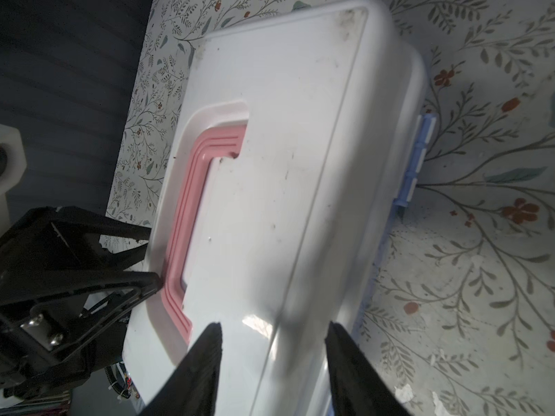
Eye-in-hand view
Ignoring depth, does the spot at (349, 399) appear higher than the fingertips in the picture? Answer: No.
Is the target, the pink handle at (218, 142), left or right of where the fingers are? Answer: Left, that's it.
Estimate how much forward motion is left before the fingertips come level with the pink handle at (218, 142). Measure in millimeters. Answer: 86 mm forward.
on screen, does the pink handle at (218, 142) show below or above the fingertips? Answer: In the shot, the pink handle at (218, 142) is above the fingertips.
